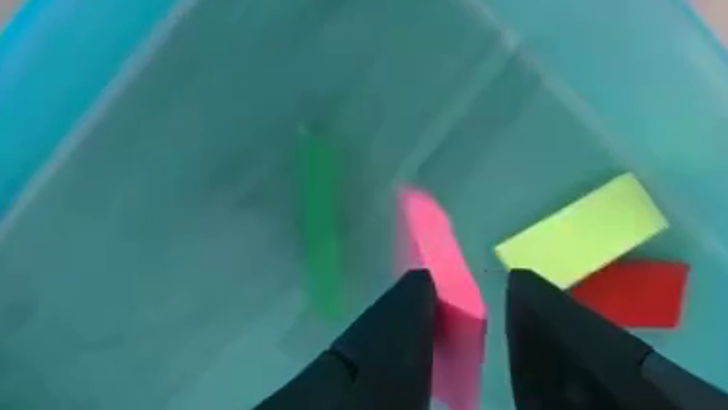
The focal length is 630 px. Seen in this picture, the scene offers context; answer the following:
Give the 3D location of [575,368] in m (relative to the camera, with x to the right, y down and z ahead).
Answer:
(0.024, 0.019, 0.070)

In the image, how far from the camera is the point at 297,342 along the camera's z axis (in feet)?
0.600

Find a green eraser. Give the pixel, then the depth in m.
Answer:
[321,220], 0.177 m

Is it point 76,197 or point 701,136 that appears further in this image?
point 701,136

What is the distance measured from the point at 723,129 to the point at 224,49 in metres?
0.155

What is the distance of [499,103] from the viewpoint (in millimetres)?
179

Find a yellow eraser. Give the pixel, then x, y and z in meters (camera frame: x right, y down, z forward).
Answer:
(583, 226), at (0.064, 0.006, 0.178)

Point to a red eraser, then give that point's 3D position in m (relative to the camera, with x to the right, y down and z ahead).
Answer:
(631, 294), at (0.085, 0.028, 0.192)

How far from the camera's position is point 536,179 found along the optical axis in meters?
0.185

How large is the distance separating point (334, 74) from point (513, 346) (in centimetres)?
9.9

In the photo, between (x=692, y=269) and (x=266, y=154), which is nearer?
(x=266, y=154)

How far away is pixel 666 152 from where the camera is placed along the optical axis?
191 millimetres

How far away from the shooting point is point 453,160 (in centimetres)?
18.0

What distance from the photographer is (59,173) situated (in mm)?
164

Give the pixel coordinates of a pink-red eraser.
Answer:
(443, 294)

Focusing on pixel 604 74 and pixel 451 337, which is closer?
pixel 451 337

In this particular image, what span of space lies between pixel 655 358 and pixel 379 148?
11.4 centimetres

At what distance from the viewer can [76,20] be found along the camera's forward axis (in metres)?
0.157

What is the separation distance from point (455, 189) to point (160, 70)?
85mm

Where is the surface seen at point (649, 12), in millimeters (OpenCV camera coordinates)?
(86, -58, 180)

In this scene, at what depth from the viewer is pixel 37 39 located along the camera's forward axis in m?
0.156
